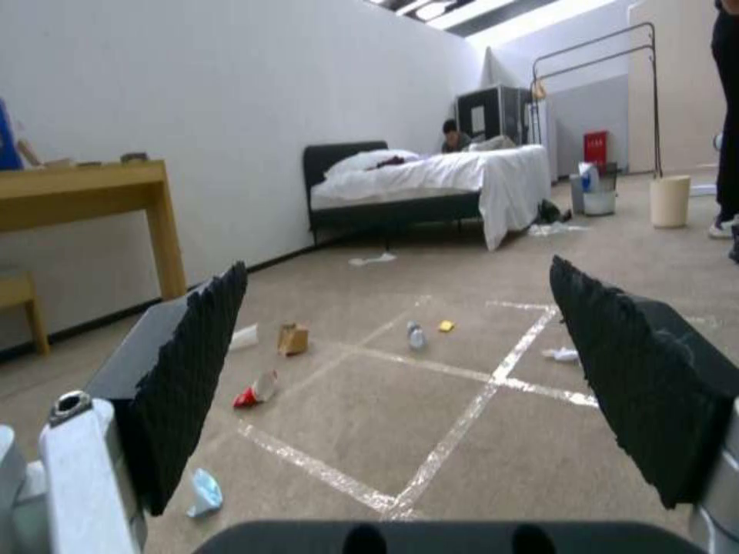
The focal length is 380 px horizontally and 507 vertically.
Which is at a greater distance from the camera, the spot at pixel column 627, row 500 or the spot at pixel column 282, row 302? Answer: the spot at pixel column 282, row 302
Say the depth of the spot at pixel column 302, row 214. Answer: about 3.89 meters
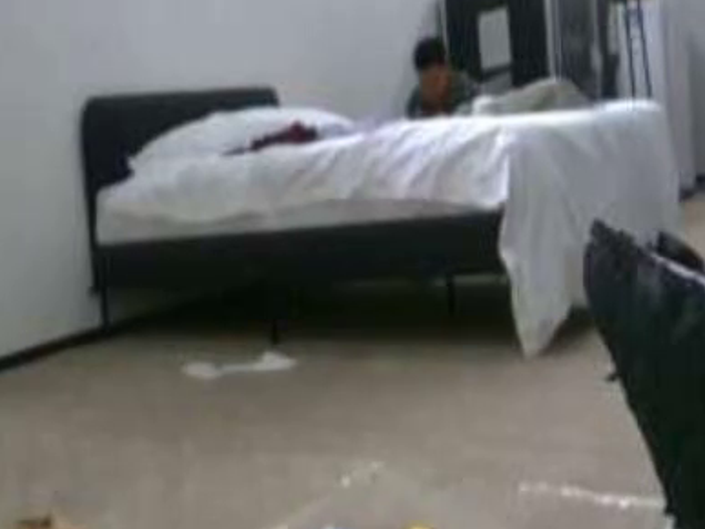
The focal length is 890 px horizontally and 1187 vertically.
Which is at a greater distance from the camera, the spot at pixel column 79, row 70 or the spot at pixel column 536, row 130? Answer: the spot at pixel column 79, row 70
Say the depth of the spot at pixel column 547, row 396. Answer: about 2.38 meters
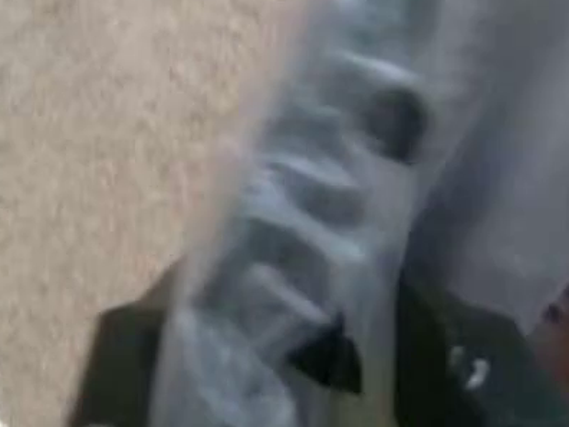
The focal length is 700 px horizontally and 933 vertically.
Say the depth of the spot at pixel column 144, row 128. Answer: about 0.36 meters
